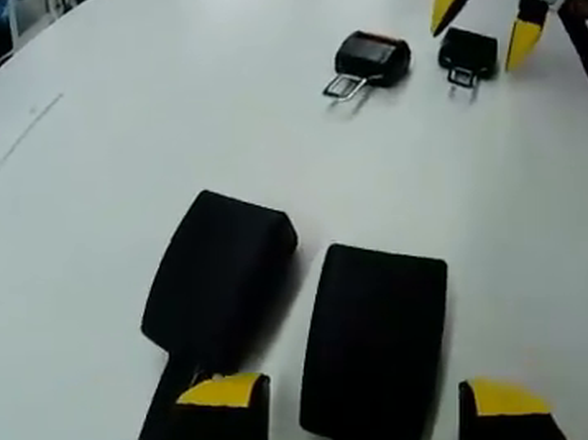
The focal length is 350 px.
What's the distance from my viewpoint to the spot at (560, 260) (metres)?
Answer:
~0.146 m.
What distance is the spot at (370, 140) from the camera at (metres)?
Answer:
~0.209 m.
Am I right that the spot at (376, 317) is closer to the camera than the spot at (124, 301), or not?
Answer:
Yes.
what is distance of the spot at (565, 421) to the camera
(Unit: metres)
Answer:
~0.100 m.
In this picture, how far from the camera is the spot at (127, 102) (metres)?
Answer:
~0.270 m.
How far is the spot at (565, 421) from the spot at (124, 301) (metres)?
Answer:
~0.221 m.
